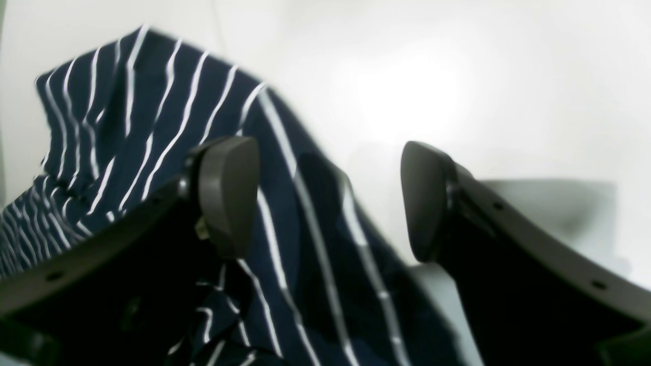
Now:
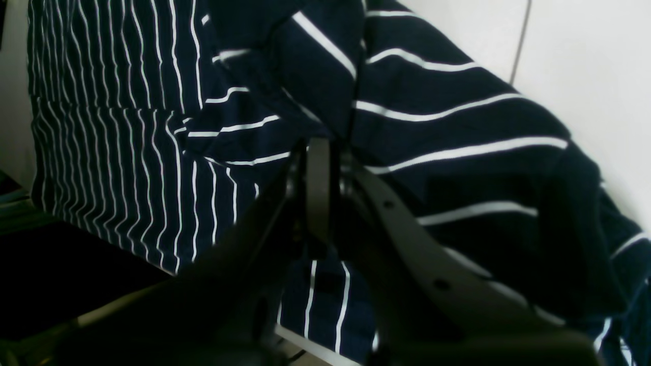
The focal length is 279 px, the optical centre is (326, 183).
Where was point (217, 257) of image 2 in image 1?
on the gripper
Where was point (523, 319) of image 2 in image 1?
on the gripper
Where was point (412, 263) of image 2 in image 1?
on the gripper
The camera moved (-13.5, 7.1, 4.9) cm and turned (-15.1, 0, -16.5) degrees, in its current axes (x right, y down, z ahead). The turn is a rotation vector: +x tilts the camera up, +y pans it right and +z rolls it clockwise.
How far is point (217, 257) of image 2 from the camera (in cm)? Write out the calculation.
Match in image 1: it moves with the camera, so can't triangulate
Depth by eye: about 6.3 cm
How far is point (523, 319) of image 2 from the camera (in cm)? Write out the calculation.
Match in image 1: it moves with the camera, so can't triangulate
Depth by eye: about 4.8 cm
